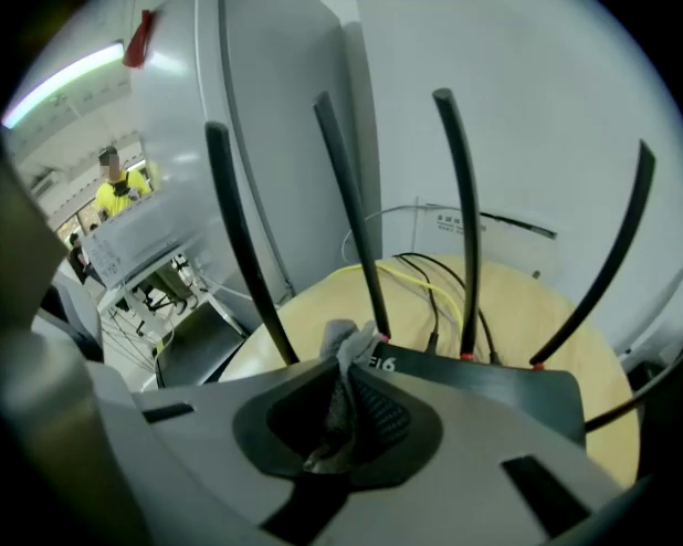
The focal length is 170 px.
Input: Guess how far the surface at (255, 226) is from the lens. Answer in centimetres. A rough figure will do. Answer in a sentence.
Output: Measured from the camera, the surface at (255, 226) is 25 centimetres away.
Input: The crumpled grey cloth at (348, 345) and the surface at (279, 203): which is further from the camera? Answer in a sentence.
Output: Of the crumpled grey cloth at (348, 345) and the surface at (279, 203), the camera is farther from the surface at (279, 203).
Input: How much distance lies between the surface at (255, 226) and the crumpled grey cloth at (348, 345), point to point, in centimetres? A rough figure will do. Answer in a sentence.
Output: Taking depth into account, the surface at (255, 226) and the crumpled grey cloth at (348, 345) are 24 centimetres apart.
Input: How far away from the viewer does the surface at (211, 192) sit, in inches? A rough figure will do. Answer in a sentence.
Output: From the lens, the surface at (211, 192) is about 9 inches away.
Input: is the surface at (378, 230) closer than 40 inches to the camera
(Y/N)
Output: Y
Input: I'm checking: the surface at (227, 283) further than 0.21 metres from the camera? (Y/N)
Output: Y
